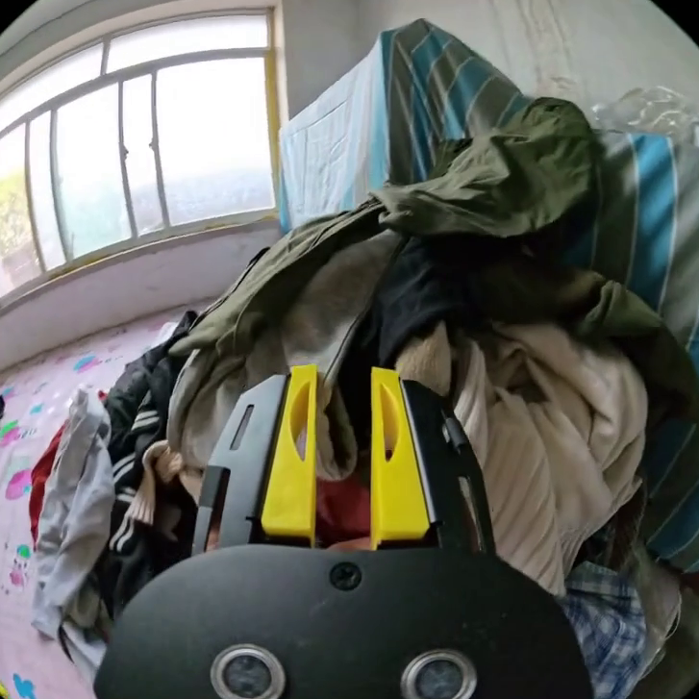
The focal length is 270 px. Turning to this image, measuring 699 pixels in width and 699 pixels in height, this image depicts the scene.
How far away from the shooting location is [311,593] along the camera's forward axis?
37mm

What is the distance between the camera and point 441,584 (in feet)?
0.13

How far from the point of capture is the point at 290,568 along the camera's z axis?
0.04 m

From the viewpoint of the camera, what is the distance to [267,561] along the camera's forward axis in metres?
0.04

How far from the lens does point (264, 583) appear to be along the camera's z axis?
0.125 ft

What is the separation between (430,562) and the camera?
43 millimetres

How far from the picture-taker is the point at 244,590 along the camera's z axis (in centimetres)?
3.6
